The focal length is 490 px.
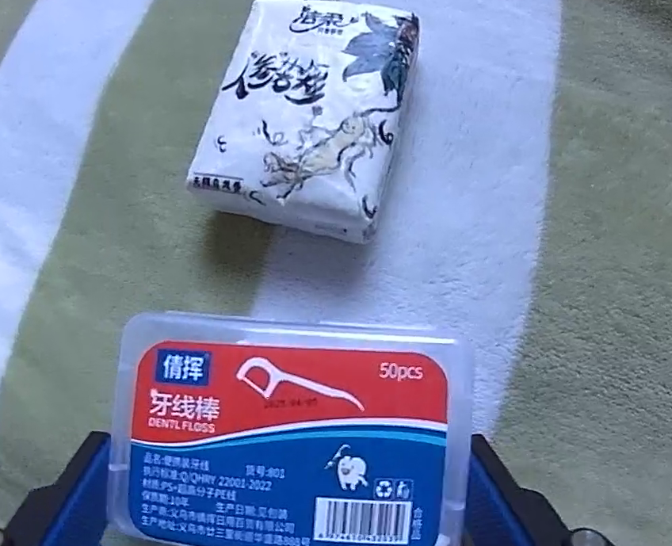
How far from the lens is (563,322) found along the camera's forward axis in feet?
0.40

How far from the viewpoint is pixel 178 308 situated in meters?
0.13

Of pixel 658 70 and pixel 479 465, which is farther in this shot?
pixel 658 70

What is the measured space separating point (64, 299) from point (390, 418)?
4.20 inches

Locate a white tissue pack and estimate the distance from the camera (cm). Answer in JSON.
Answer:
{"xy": [307, 122], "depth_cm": 11.8}

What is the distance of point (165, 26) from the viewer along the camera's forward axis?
0.503ft

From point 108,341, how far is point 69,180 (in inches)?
2.34

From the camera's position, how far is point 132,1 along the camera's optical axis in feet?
0.52

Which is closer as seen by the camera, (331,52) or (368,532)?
(368,532)

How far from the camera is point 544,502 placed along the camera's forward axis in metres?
0.08

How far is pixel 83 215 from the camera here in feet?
0.47

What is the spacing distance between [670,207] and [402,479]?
0.11 meters

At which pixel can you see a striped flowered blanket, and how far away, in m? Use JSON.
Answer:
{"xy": [639, 169], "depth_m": 0.123}

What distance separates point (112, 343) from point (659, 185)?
0.17m

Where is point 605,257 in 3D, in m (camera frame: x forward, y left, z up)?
(0.122, -0.076, 0.006)

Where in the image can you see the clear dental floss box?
(293, 439)

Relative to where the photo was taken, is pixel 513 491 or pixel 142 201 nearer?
pixel 513 491

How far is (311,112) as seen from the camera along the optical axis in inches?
4.66

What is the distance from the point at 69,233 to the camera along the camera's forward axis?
0.14 metres

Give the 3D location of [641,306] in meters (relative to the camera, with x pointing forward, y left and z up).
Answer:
(0.119, -0.087, -0.007)
